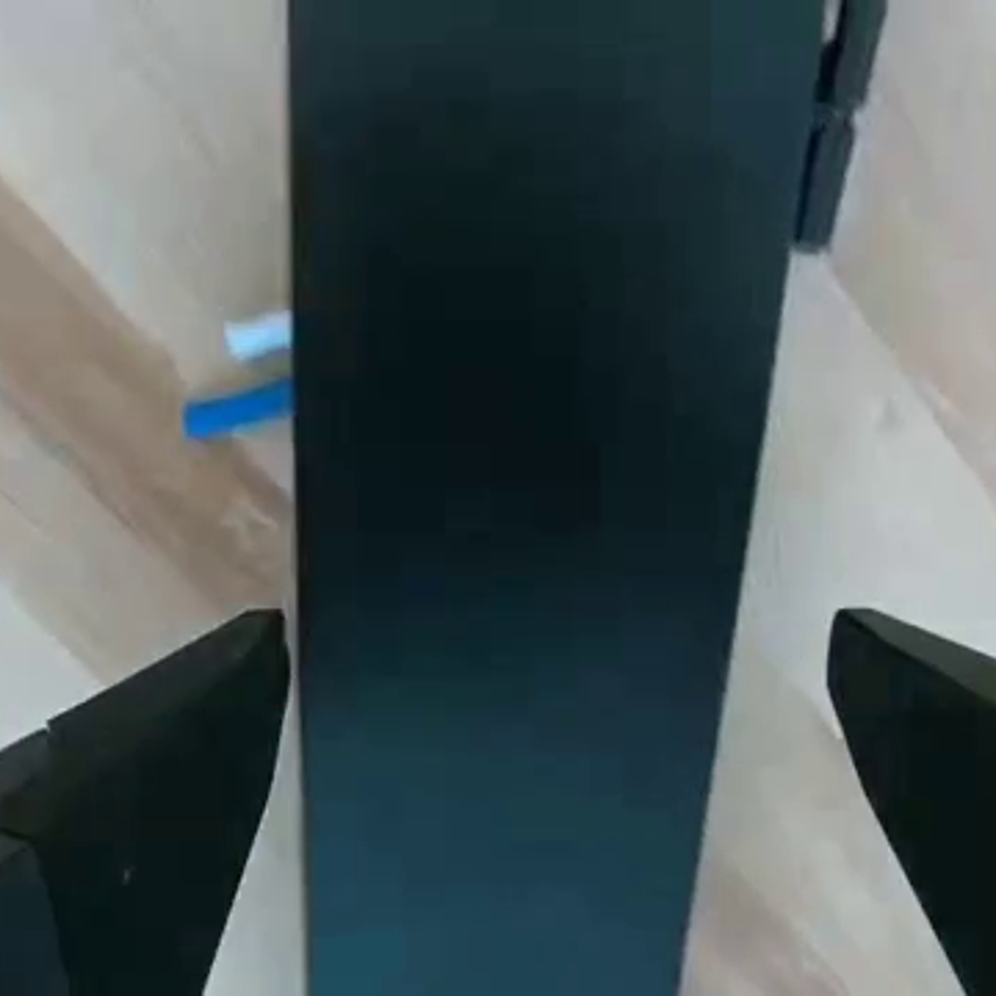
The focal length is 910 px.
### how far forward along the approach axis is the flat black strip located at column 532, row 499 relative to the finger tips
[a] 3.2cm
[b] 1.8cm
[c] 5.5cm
a

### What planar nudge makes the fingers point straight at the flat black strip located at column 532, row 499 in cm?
0.4cm to the left and 0.8cm up

